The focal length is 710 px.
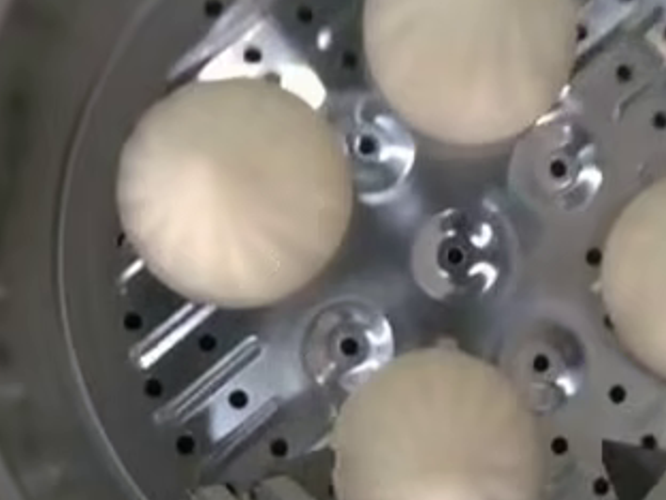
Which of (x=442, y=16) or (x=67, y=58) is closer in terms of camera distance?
(x=442, y=16)

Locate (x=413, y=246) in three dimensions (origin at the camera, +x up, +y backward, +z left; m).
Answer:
(0.001, -0.259, -0.030)

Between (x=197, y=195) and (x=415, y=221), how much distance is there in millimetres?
80

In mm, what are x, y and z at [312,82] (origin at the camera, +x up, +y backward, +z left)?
(61, -270, 6)

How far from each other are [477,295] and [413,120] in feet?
0.219

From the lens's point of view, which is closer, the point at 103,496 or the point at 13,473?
the point at 13,473

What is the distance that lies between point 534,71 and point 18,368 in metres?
0.185

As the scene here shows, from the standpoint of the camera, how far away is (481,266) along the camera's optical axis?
256mm

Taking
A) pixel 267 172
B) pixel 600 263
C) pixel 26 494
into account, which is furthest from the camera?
pixel 600 263

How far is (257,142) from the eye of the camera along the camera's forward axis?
22.4 centimetres

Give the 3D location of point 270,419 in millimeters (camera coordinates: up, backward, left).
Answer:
(-62, -260, 22)

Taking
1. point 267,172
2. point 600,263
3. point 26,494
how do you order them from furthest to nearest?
point 600,263
point 267,172
point 26,494

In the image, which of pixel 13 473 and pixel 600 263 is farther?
pixel 600 263

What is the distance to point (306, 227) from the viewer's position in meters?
0.230

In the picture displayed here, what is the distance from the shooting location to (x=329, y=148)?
0.237 metres

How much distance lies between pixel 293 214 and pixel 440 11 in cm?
7.8

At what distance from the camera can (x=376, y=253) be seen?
26.1 centimetres

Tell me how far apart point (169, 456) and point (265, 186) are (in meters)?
0.105

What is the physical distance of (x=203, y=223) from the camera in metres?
0.224

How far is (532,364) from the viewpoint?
254mm

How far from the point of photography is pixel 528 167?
25.7 centimetres

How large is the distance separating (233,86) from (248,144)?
0.082ft

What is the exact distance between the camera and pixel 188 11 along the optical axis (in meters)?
0.275
